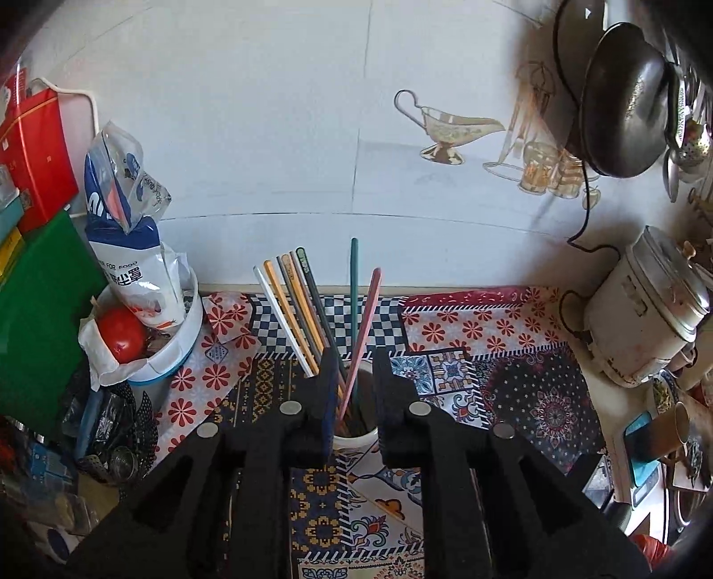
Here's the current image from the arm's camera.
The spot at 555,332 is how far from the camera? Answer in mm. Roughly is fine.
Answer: The camera is 443 millimetres from the spot at 555,332.
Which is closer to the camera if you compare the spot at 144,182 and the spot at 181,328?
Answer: I'd say the spot at 144,182.
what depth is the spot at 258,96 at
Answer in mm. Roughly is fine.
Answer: 216 millimetres.
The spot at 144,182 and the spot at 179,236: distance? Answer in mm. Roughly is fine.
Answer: I get 125 millimetres.
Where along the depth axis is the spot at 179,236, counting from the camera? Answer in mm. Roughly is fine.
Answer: 330 millimetres from the camera.
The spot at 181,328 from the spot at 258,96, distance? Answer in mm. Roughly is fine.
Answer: The distance is about 272 millimetres.
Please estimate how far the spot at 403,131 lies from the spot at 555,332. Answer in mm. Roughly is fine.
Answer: approx 474 millimetres
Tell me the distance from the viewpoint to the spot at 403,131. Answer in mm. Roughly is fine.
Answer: Roughly 258 millimetres.
